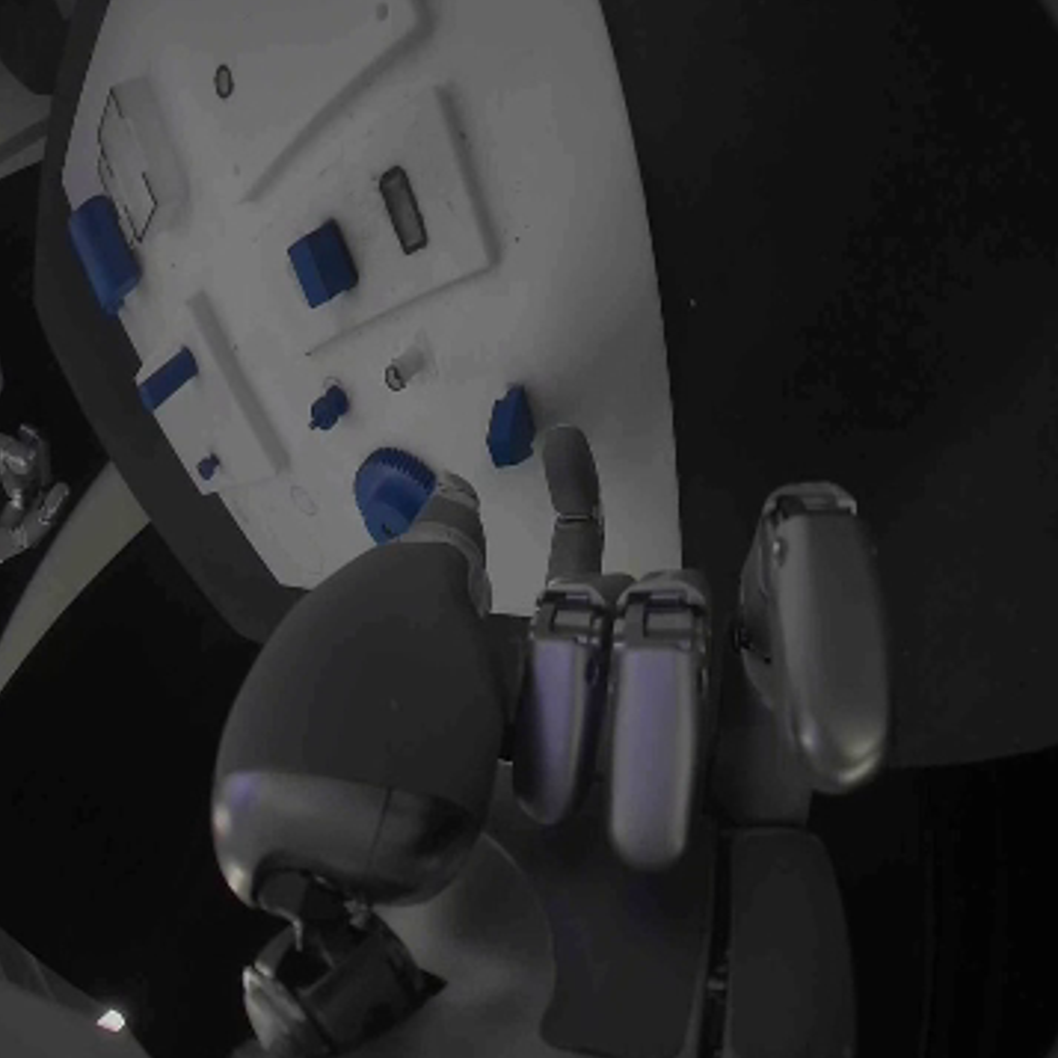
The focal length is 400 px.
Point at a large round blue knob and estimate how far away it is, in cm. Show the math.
Position in the image: (392, 487)
Edge pixels: (365, 523), (412, 458)
Span in pixels = √((412 - 365)² + (523 - 458)²) = 80 px
True span ≈ 4.2 cm
Distance = focal length × true span / span in pixels = 400 × 4.2 / 80 = 21.0 cm
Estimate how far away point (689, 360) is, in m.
0.129
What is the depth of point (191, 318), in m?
0.182
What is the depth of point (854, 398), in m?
0.108
